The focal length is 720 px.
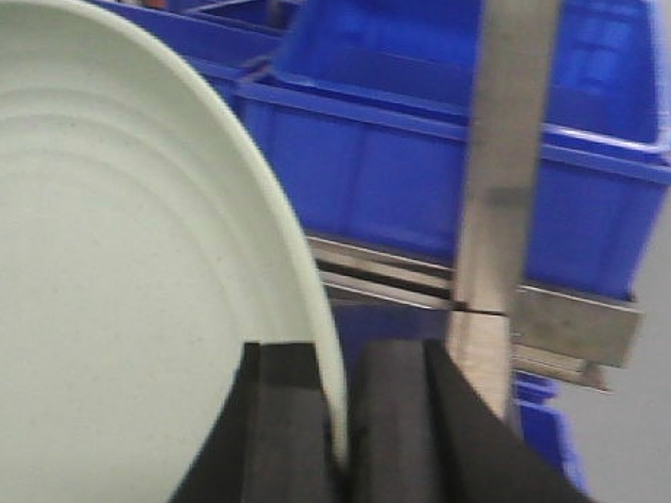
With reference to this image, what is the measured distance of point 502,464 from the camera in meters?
0.082

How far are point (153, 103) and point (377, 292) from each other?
0.614 m

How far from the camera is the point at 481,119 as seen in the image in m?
0.660

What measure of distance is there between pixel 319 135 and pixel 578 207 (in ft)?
0.915

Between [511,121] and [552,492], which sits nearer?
[552,492]

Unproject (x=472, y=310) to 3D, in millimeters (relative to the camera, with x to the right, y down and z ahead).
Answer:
(136, 58, 723)

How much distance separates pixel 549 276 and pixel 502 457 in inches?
28.41

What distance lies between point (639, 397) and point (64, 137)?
2.122 m

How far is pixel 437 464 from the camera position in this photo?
0.089 metres

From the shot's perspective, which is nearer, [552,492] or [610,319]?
[552,492]

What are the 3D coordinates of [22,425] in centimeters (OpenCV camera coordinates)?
(-7.1, 3.9, 16.8)

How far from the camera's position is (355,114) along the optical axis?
74.0 cm

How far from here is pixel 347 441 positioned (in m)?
0.096

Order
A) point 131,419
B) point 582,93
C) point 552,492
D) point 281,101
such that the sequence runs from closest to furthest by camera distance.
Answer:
1. point 552,492
2. point 131,419
3. point 281,101
4. point 582,93

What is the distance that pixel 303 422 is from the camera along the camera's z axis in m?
0.095

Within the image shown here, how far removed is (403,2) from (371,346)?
953 mm

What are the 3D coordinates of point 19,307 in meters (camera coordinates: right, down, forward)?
(-0.074, 0.013, 0.172)

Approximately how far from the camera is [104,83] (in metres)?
0.155

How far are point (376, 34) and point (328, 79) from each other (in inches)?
5.75

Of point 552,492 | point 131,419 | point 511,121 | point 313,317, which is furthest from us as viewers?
point 511,121

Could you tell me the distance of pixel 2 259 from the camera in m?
0.173

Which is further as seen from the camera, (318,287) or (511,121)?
(511,121)

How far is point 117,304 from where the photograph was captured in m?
0.162
